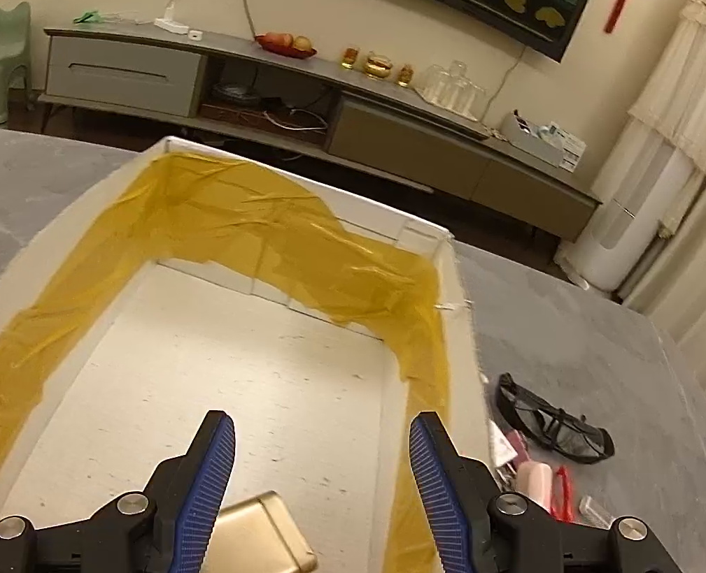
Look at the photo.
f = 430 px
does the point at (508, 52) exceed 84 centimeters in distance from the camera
Yes

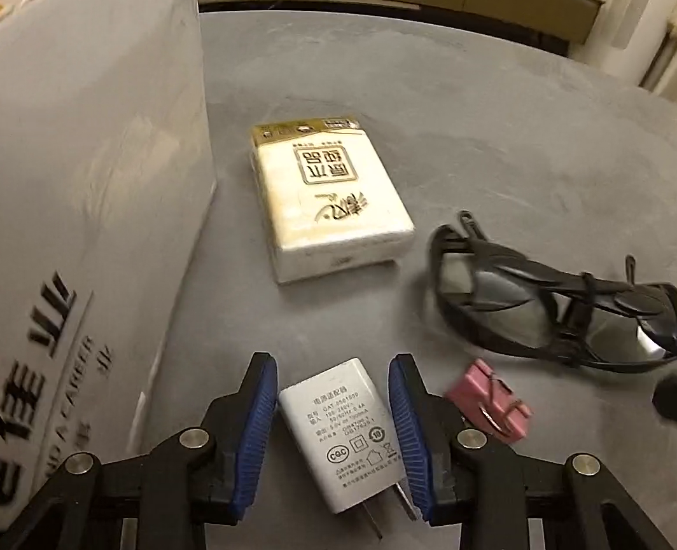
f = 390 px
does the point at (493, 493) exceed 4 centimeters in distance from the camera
Yes

